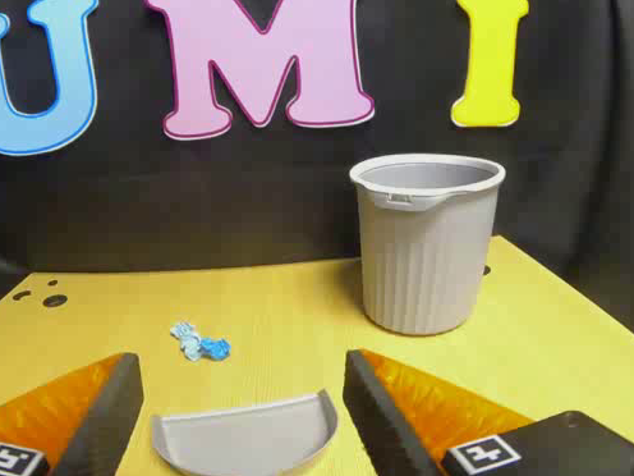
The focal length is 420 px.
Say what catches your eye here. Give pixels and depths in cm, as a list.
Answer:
- ribbed grey garbage bin [426,239]: 51.1 cm
- grey dustpan [247,451]: 37.5 cm

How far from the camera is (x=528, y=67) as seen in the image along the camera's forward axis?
68.7cm

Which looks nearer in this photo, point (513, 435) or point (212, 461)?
point (513, 435)

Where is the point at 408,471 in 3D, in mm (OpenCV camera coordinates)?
(26, 67, 86)

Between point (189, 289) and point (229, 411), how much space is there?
360mm

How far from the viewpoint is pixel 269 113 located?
65.1 centimetres

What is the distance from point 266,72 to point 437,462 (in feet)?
2.14

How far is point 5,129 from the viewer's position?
550 millimetres

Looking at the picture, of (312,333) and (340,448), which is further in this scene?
(312,333)

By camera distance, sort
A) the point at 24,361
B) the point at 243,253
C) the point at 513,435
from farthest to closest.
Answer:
the point at 243,253 > the point at 24,361 > the point at 513,435

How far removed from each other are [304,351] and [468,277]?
0.25 meters

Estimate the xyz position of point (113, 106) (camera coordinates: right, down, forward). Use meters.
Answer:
(-0.338, -0.246, 0.590)

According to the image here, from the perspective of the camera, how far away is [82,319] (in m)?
0.62

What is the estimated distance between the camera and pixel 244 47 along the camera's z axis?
0.58 metres

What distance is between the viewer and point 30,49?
1.609 ft

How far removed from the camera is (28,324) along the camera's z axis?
1.916 feet

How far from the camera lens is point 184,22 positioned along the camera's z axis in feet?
1.76

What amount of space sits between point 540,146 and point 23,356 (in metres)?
1.08
